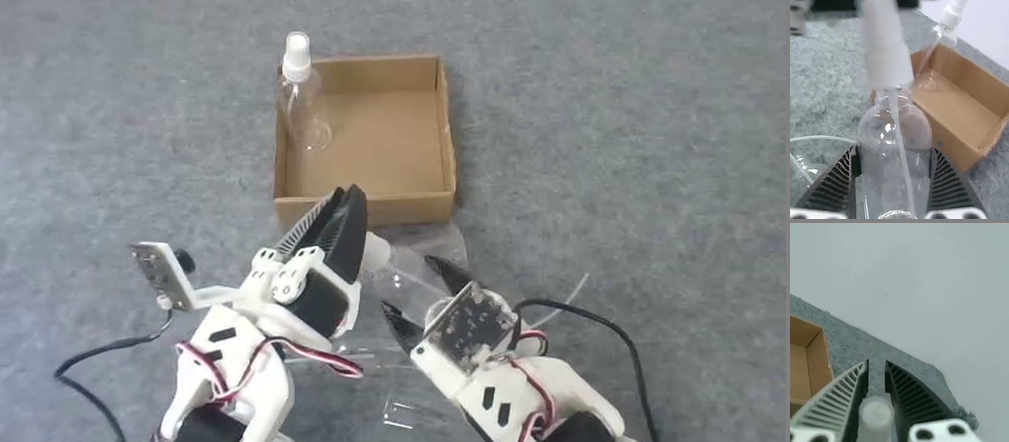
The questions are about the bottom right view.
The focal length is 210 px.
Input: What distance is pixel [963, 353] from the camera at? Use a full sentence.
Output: From the viewpoint of this photo, pixel [963, 353] is 864 mm away.
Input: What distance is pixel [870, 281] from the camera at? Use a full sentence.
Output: From the viewpoint of this photo, pixel [870, 281] is 563 mm away.
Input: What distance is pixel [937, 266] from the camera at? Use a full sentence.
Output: From the viewpoint of this photo, pixel [937, 266] is 591 mm away.
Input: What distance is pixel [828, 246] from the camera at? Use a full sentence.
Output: From the viewpoint of this photo, pixel [828, 246] is 469 mm away.
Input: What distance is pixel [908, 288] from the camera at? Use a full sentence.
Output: From the viewpoint of this photo, pixel [908, 288] is 614 mm away.
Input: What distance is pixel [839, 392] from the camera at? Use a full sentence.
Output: From the viewpoint of this photo, pixel [839, 392] is 94 mm away.
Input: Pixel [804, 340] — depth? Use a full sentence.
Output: In camera coordinates, pixel [804, 340] has a depth of 373 mm.
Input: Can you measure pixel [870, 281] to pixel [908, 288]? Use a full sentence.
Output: Between pixel [870, 281] and pixel [908, 288], the distance is 118 mm.
